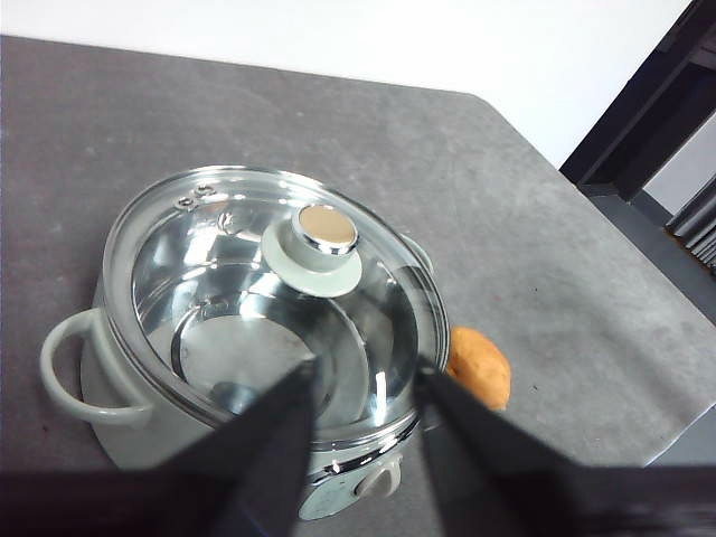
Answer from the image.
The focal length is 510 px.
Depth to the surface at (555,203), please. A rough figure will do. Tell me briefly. Approximately 927 millimeters.
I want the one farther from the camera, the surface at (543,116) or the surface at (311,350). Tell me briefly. The surface at (543,116) is farther.
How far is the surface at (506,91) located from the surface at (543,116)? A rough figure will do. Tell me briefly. Somewhere around 216 millimeters.
